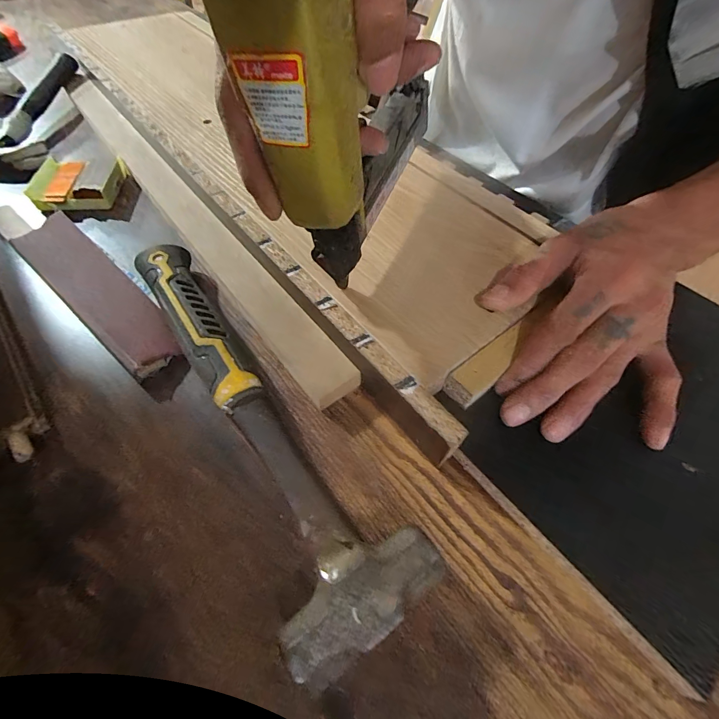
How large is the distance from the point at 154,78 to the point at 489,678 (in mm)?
601

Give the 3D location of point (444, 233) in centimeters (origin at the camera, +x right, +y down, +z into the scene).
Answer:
(6.3, -9.4, 26.5)

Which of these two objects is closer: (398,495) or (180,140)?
(398,495)

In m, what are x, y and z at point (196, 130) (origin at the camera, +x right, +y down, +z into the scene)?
(-0.157, -0.220, 0.342)

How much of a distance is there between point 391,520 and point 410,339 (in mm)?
99

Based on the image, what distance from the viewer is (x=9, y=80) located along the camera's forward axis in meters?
0.440

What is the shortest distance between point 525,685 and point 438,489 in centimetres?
8.4

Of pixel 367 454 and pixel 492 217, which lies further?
pixel 492 217

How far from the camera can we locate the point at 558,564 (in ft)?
0.562

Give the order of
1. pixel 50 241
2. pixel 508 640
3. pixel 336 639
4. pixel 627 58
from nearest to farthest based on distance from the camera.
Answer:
pixel 336 639, pixel 508 640, pixel 627 58, pixel 50 241

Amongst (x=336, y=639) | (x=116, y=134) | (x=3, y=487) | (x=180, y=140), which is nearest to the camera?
(x=336, y=639)

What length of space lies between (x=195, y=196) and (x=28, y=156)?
190mm

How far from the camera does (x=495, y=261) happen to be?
248mm

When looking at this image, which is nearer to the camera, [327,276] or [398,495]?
[398,495]

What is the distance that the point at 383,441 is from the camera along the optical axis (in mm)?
209

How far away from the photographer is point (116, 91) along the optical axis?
0.382m

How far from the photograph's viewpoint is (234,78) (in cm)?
12.8

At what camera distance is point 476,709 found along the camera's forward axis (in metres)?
0.145

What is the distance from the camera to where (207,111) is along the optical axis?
362mm

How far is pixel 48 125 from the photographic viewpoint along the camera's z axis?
1.331ft

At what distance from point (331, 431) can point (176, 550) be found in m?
0.096

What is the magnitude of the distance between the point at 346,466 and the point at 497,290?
0.137m

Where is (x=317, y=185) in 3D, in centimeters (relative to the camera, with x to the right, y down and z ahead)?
(-1.8, -7.4, 15.2)
